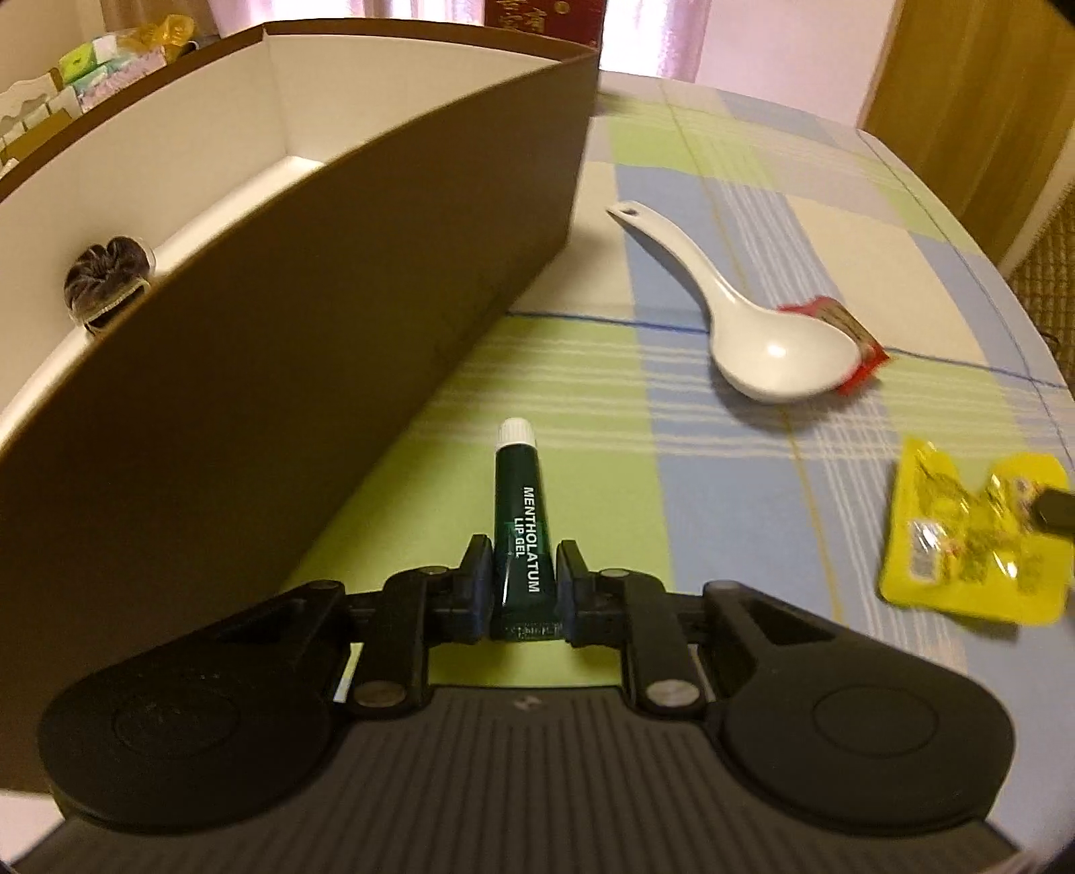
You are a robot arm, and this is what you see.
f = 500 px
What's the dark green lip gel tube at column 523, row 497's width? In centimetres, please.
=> 1.6 cm
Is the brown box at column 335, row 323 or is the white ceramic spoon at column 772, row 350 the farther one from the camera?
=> the white ceramic spoon
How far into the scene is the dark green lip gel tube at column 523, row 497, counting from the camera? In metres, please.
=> About 0.160 m from the camera.
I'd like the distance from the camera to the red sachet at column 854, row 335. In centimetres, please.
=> 21.3 cm or so.
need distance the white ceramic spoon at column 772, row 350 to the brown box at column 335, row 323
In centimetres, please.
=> Around 18.9 cm, point to point.
